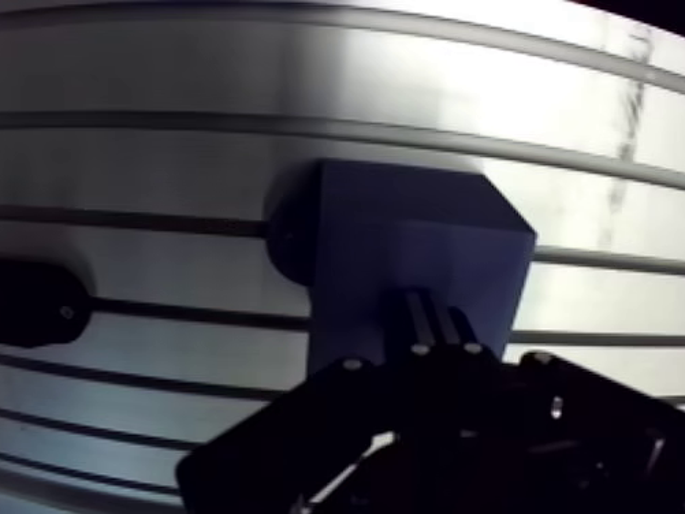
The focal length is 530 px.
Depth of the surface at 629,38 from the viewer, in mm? About 204 mm
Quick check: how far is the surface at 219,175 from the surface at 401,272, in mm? About 103 mm
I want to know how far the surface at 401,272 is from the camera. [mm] About 174 mm
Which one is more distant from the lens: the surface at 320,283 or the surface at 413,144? The surface at 413,144
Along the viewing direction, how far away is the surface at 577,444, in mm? About 89 mm
